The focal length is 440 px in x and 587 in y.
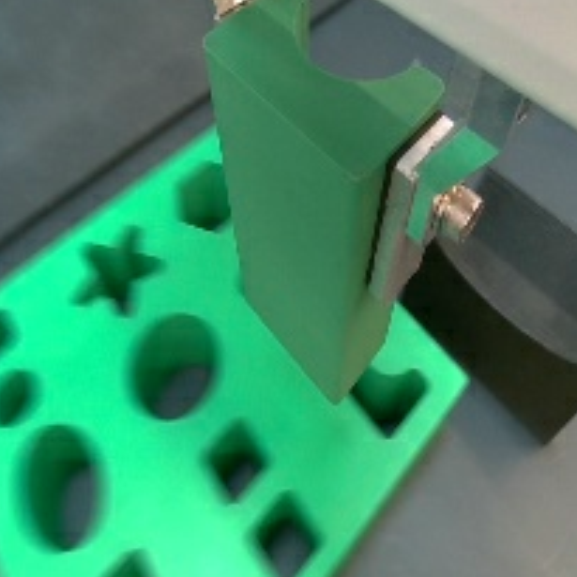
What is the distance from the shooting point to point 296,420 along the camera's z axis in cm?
23.9

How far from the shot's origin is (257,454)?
0.844 ft

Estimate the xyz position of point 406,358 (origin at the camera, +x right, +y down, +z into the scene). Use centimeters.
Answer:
(6.8, 3.1, 25.5)

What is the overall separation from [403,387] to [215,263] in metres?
0.132

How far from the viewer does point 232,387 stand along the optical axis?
24.8 cm

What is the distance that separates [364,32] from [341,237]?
43.2cm

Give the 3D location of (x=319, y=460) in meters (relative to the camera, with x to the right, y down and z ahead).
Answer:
(0.016, 0.067, 0.229)

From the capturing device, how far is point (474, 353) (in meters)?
0.295

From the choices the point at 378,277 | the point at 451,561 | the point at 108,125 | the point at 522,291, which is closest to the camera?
the point at 378,277

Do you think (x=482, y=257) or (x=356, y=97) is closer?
(x=356, y=97)

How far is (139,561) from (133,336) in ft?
0.308

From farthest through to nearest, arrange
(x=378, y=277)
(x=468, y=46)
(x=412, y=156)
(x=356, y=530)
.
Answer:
(x=356, y=530) → (x=378, y=277) → (x=412, y=156) → (x=468, y=46)

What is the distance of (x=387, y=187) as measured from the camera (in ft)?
0.368

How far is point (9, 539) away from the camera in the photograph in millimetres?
211

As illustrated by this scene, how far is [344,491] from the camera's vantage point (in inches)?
8.72

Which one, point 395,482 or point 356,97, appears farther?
point 395,482

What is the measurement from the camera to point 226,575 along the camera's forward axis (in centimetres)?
20.5

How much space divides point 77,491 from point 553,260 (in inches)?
13.59

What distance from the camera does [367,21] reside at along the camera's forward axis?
0.501m

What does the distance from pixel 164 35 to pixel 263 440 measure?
31.6 cm

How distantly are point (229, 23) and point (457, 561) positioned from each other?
244mm

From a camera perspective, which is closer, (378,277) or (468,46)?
(468,46)

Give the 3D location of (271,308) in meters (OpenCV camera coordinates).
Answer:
(-0.007, 0.006, 0.185)
